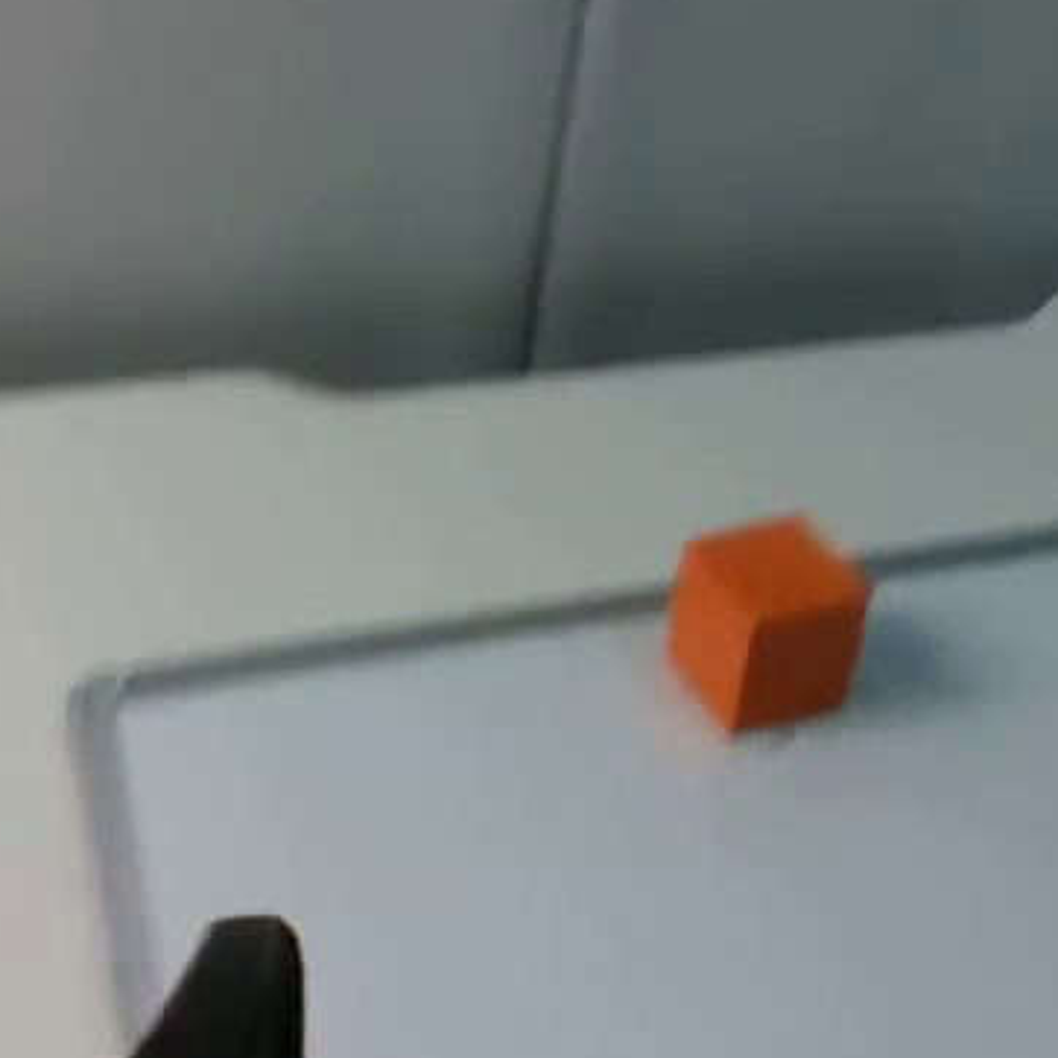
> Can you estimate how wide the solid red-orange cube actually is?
Around 2.8 inches, I'd say.
